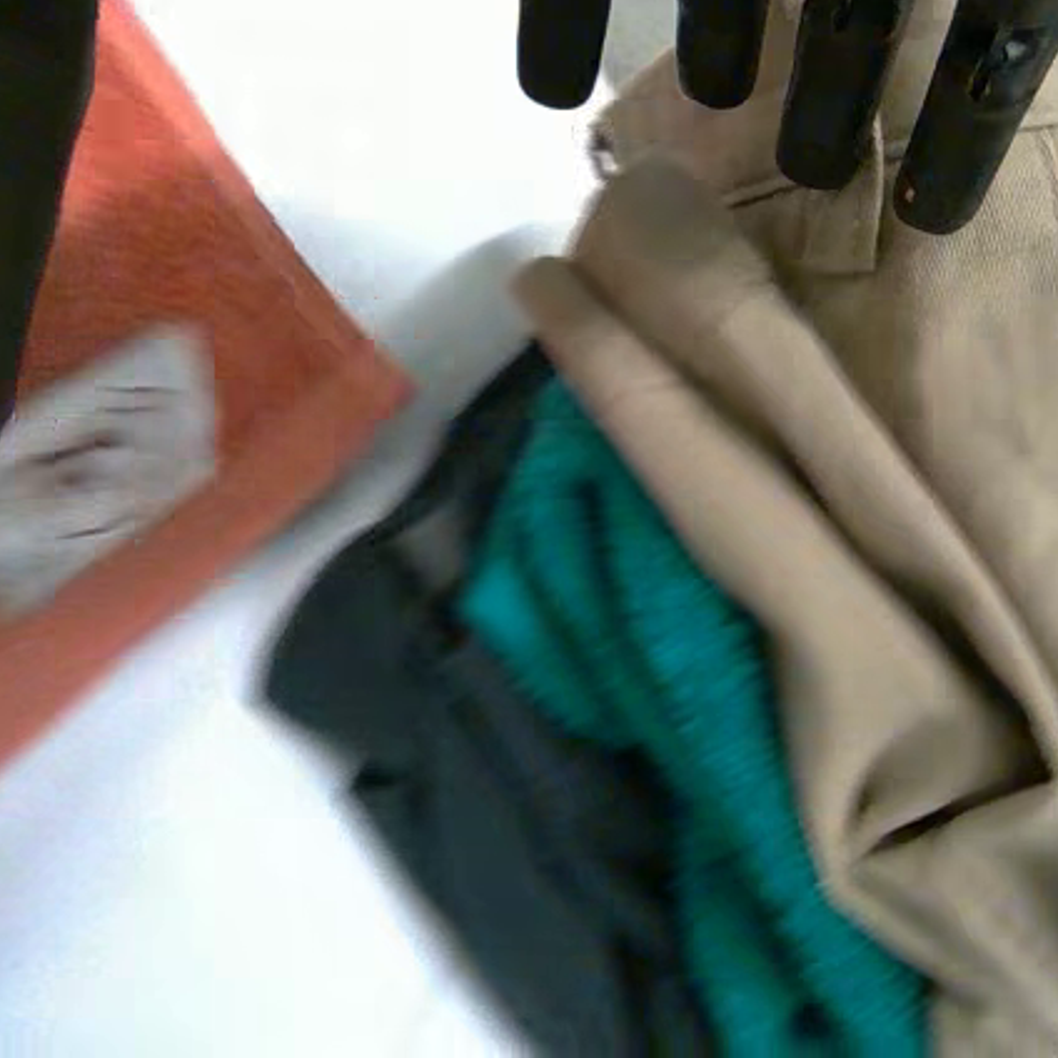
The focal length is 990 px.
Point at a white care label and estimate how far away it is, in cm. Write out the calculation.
Position in the image: (88, 462)
Endpoints: (36, 395), (136, 536)
Size in pixels = sqrt((136 - 36)^2 + (536 - 395)^2) = 173 px
Actual size ≈ 3.4 cm
Distance from the camera = focal length * actual size / size in pixels = 990 * 3.4 / 173 = 19.5 cm
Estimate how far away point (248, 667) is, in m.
0.215
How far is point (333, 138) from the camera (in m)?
0.315
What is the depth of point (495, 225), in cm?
39.0
